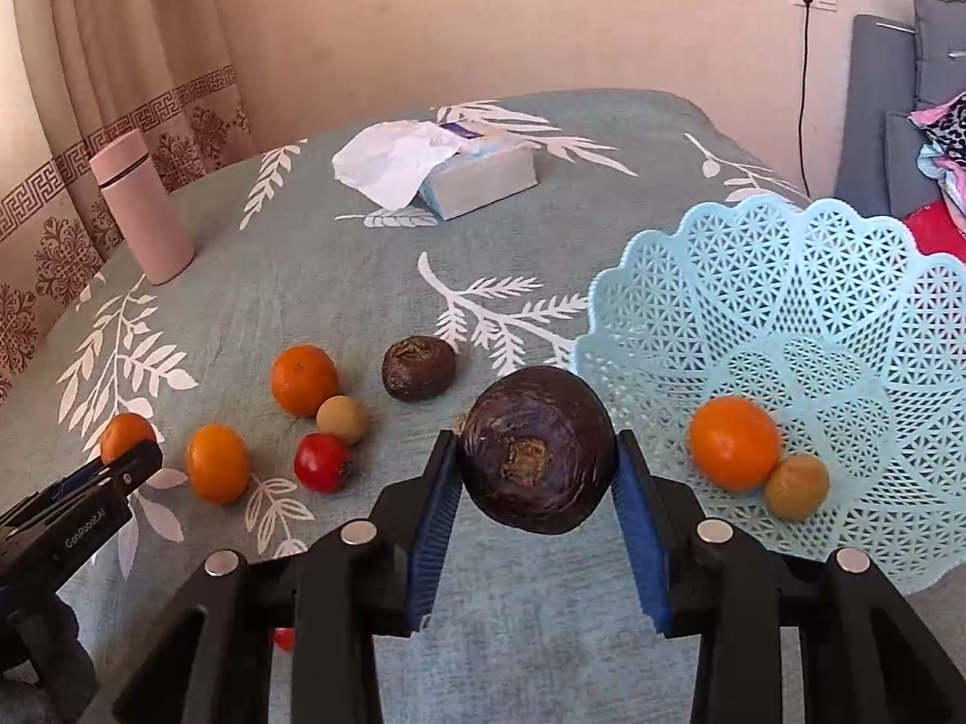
Input: If I push the pink flask from its left side, will it move away from the centre or toward the centre of the photo?
Output: toward the centre
Input: Which of the dark fruit at pixel (535, 448) or the pink flask could the wrist camera touch with a shorter straight move?
Output: the dark fruit
Input: Going from the bottom of the image toward the top, which do you get to later: the pink flask or the dark fruit at pixel (535, 448)?
Output: the pink flask
Input: Tallying items from right to left across the image, does the pink flask get tallied before the dark fruit at pixel (535, 448)?
Output: no
Input: If the photo were rotated 90 degrees clockwise, which would be further right: the pink flask or the dark fruit at pixel (535, 448)?
Output: the pink flask
